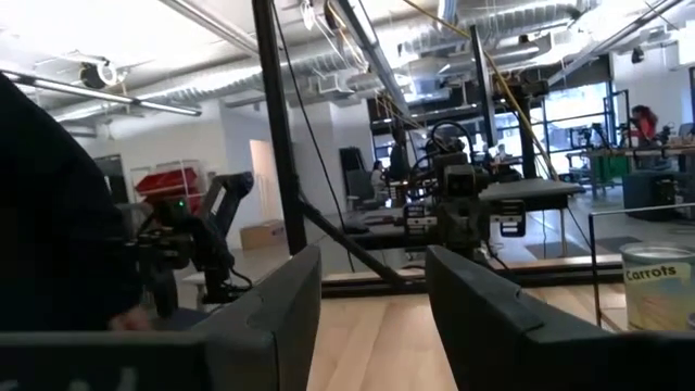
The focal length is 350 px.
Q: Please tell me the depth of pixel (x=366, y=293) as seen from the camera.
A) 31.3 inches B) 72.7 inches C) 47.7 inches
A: A
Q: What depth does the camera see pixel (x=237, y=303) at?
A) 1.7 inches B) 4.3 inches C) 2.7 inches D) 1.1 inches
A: C
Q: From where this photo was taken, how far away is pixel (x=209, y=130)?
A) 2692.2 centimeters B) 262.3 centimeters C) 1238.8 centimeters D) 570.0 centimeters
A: D
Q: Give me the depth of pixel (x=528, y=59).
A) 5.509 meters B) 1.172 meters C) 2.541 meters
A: A
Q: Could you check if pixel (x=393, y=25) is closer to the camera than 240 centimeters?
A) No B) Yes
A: A
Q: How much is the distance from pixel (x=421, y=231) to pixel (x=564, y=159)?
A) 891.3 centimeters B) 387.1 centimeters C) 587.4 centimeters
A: C
